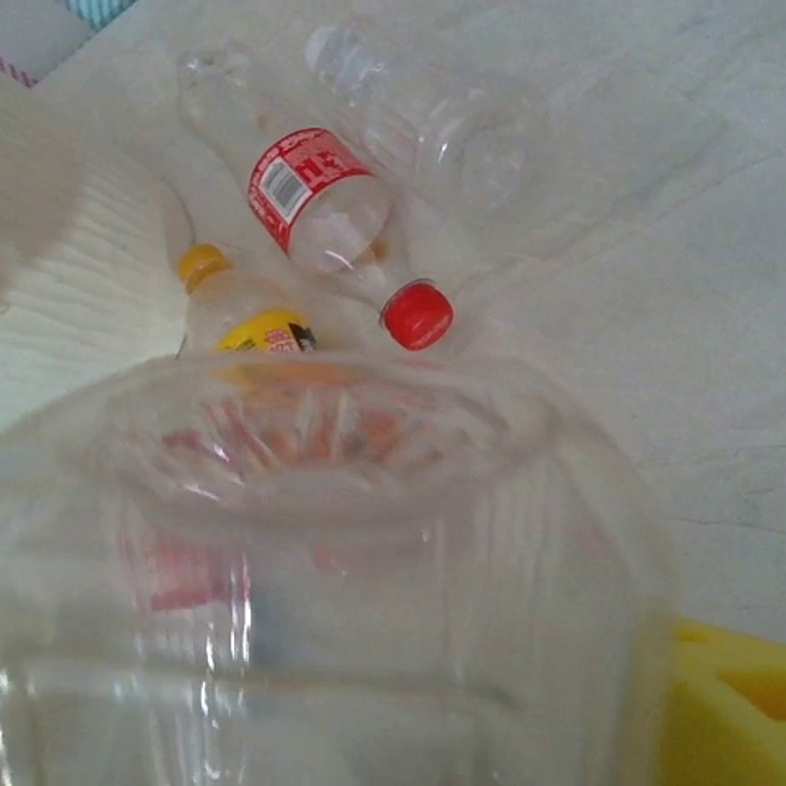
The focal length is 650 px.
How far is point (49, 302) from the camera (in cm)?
34.0
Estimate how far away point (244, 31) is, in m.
0.449
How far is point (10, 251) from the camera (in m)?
0.311
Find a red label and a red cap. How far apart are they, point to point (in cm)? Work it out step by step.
Red label: pixel (310, 159), depth ≈ 32.2 cm
Red cap: pixel (420, 315), depth ≈ 29.2 cm
Offset across the image ≈ 9.6 cm
Depth offset = 32.2 − 29.2 = 3.0 cm
Total distance = √(offset across the image² + depth offset²) = √(9.6² + 3.0²) = 10.1 cm
